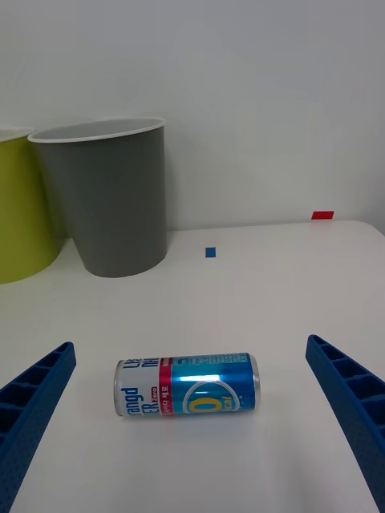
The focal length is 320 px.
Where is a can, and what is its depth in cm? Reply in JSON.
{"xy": [233, 381], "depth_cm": 28.4}
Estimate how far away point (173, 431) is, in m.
0.294
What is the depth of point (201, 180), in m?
0.631
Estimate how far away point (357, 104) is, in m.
0.555
